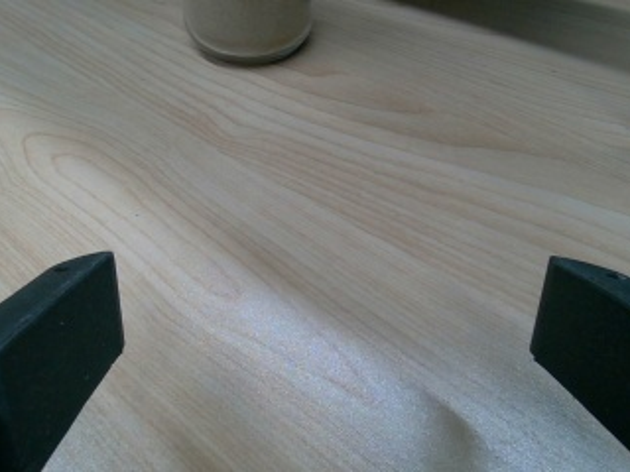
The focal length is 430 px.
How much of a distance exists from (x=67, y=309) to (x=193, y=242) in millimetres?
119

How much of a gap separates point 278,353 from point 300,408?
2.1 cm

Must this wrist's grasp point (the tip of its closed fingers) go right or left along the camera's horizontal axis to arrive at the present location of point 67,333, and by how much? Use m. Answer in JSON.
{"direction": "left", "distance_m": 0.043}

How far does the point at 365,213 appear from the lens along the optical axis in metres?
0.203

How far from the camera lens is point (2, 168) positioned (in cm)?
21.1

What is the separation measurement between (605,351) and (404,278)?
0.100 meters

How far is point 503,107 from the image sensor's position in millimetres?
265

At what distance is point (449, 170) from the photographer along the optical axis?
226 mm

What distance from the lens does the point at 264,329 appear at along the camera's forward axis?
162 mm

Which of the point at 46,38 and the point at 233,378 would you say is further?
the point at 46,38

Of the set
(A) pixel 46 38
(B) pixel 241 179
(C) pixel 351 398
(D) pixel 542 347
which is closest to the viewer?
(D) pixel 542 347

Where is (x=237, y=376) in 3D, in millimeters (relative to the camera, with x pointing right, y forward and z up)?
(-28, 150, -50)

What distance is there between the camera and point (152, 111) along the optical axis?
24.8 cm

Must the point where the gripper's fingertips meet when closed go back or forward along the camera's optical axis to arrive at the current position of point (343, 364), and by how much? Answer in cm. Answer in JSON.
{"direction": "forward", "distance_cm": 4.3}

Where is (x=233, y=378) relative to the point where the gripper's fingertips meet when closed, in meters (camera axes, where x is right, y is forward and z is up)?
(-0.030, 0.037, -0.042)

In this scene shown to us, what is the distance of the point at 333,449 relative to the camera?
0.450 feet

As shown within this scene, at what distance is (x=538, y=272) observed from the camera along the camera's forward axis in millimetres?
187

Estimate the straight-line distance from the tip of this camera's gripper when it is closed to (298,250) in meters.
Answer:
0.075

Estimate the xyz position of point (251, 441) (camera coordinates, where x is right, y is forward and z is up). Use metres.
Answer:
(-0.021, 0.137, -0.067)

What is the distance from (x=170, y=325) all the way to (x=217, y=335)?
19mm

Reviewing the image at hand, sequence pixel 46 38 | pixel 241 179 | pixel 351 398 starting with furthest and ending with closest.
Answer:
1. pixel 46 38
2. pixel 241 179
3. pixel 351 398

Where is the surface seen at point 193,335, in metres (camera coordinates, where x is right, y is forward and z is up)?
(-0.046, 0.159, -0.038)

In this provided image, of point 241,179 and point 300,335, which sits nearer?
point 300,335

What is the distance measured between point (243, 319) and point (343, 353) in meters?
0.040

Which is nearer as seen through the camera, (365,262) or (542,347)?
(542,347)

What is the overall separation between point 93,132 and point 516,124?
24.2cm

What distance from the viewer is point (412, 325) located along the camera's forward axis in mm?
167
